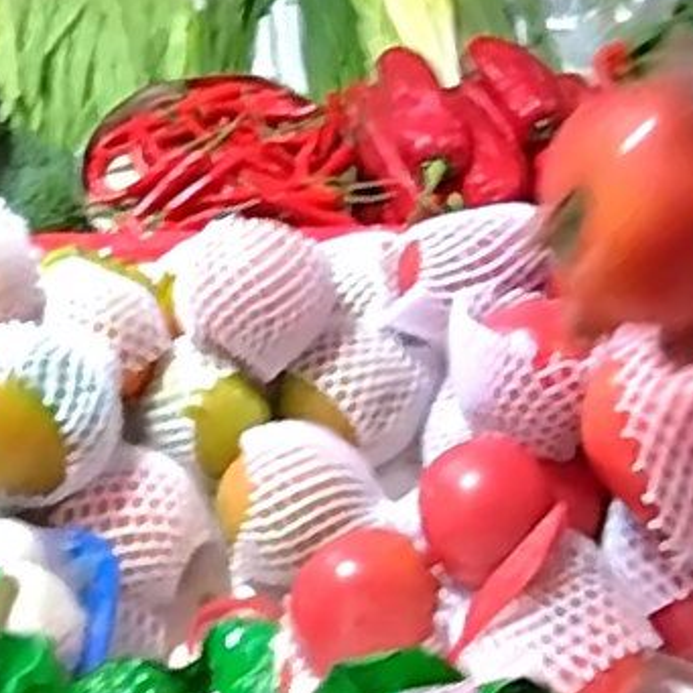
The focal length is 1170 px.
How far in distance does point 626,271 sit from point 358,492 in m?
0.22

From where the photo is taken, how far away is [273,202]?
2.443ft

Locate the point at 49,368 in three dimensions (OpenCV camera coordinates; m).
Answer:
(-0.125, 0.009, 0.495)

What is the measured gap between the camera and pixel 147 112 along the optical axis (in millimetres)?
818

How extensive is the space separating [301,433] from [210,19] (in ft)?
2.11

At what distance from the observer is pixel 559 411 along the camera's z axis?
507 millimetres

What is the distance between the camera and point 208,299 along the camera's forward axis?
551 millimetres

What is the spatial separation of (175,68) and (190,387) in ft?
1.87

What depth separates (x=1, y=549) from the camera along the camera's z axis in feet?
1.49

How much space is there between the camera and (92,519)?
51.1 centimetres

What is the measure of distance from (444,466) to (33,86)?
0.65 metres

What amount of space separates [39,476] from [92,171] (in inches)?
13.63

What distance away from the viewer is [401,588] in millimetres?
488

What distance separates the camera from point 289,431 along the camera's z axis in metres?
0.55

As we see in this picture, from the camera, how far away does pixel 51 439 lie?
0.49 metres

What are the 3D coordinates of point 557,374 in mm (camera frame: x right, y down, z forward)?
(92, 12, 505)

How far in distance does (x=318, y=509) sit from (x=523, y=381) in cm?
10.7

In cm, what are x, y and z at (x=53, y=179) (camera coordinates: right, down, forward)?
(-19.9, -11.4, 79.1)
